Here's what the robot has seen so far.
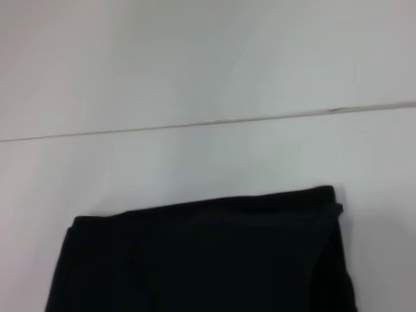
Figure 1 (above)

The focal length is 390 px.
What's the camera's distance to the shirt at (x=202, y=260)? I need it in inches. ~12.7 inches.
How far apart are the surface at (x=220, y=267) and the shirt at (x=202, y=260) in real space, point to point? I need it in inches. ~0.7 inches.
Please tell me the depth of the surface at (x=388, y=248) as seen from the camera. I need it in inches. ~10.8 inches.
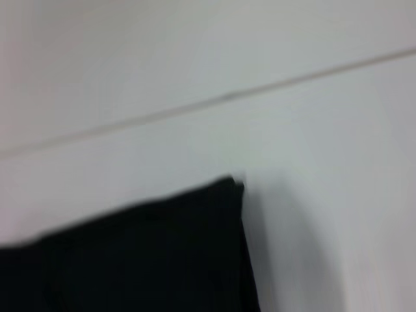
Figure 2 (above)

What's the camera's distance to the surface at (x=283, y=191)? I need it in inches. ~11.6 inches.
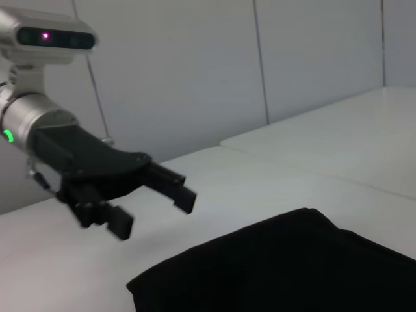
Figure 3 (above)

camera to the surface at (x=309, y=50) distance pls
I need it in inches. ~41.2 inches.
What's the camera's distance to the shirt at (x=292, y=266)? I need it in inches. ~15.4 inches.
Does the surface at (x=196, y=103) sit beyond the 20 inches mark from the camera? Yes.
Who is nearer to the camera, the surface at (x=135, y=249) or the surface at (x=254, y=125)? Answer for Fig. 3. The surface at (x=135, y=249).
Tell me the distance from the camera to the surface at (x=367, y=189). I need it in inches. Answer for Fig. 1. ~11.9 inches.
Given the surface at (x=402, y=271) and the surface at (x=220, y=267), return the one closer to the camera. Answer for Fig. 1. The surface at (x=402, y=271).
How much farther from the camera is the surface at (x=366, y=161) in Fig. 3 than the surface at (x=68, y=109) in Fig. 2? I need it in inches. 7.3 inches.
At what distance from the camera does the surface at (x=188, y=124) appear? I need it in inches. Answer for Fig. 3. ~37.1 inches.
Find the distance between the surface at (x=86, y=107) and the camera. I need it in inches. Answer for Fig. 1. ~19.6 inches.
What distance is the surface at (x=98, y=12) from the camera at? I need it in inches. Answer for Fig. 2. ~19.9 inches.
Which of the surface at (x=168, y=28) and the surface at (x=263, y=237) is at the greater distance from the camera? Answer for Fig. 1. The surface at (x=168, y=28).
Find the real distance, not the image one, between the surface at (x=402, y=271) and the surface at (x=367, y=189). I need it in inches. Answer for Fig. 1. ~2.5 inches.
